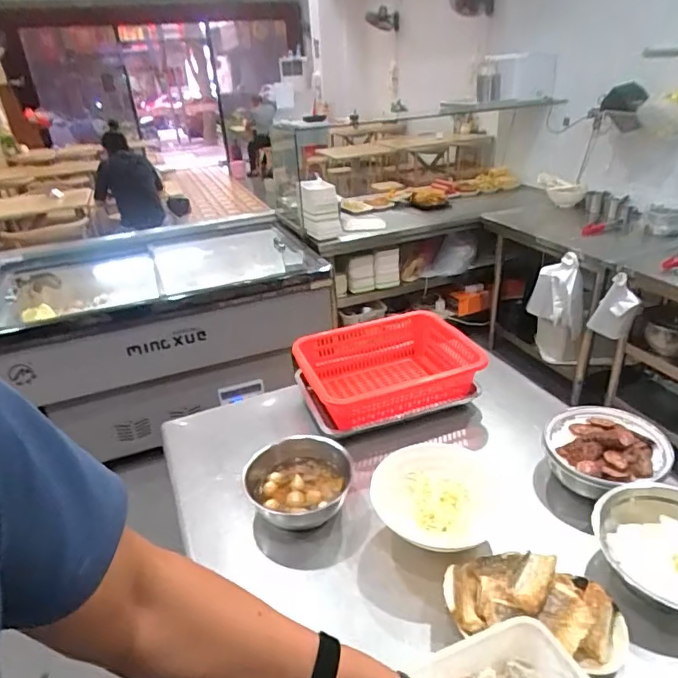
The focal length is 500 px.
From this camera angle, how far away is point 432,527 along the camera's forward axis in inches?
33.04

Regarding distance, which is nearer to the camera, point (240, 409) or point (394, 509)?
point (394, 509)

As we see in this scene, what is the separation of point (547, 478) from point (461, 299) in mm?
2014

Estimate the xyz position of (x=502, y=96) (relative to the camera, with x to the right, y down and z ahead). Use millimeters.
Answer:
(829, -1229, 2536)

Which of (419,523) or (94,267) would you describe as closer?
(419,523)

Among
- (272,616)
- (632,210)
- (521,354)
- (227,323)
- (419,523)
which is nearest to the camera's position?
(272,616)

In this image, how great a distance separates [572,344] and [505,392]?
120.0cm

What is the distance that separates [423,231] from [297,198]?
67.2 centimetres

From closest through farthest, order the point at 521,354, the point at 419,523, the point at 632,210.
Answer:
the point at 419,523 < the point at 632,210 < the point at 521,354

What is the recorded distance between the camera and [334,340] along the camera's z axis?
1.277 metres

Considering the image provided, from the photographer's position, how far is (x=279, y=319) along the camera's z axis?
6.360 ft

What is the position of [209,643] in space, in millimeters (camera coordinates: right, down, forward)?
(-106, 249, 410)

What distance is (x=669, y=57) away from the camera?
1967 millimetres

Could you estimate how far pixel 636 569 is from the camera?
0.731 meters

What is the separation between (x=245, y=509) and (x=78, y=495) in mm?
630

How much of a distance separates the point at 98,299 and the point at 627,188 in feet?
8.229

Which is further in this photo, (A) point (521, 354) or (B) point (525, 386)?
(A) point (521, 354)

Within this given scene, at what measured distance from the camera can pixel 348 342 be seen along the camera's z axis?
4.247 feet

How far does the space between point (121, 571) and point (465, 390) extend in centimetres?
86.5

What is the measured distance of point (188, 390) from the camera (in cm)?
211.3

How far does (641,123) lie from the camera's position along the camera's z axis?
2.051 m

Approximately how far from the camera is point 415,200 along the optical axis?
2.835 metres

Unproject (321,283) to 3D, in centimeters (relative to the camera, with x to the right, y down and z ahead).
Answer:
(-7.1, -22.9, 207.4)
